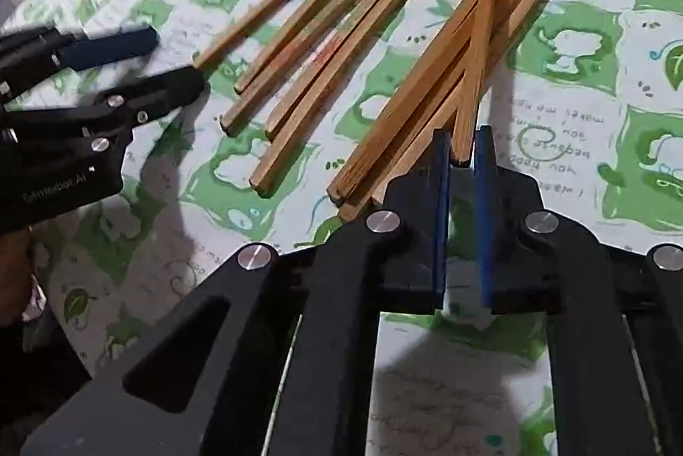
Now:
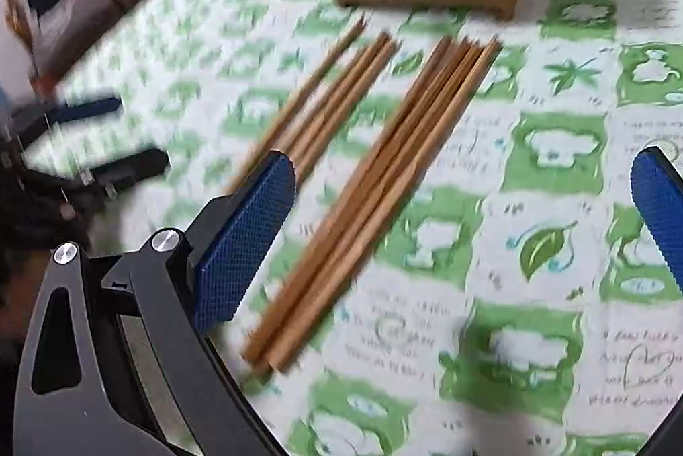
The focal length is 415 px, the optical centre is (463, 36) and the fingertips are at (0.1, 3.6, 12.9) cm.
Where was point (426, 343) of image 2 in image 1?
[581, 156]
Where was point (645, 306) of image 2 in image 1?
out of view
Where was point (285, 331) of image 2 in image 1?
[398, 153]
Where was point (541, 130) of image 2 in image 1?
out of view
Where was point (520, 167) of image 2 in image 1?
out of view
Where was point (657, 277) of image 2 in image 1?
out of view
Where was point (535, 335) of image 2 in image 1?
out of view
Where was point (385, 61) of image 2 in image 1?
out of view
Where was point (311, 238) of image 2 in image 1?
[428, 45]
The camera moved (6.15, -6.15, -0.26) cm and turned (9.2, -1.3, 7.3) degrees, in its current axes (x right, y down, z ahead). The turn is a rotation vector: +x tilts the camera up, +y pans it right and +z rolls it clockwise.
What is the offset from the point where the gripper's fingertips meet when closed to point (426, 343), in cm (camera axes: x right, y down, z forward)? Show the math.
Same point in image 1: (581, 156)
Lens distortion: too large to triangulate
Estimated depth ≈ 12.3 cm
Right of the camera ≈ -1.4 cm
Down from the camera ≈ 11.5 cm
From the fingertips = (right, down, depth) - fingertips = (-1.4, 11.5, 12.3) - (0.1, 3.6, 12.9) = (-1.5, 7.9, -0.6) cm
Between the fingers? no
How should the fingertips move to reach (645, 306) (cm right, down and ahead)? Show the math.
Same point in image 1: out of view, so can't triangulate
Estimated depth ≈ 11.6 cm
Right of the camera ≈ 6.6 cm
Down from the camera ≈ 9.8 cm
From the fingertips = (right, down, depth) - fingertips = (6.6, 9.8, 11.6) - (0.1, 3.6, 12.9) = (6.5, 6.2, -1.3) cm
Between the fingers? no
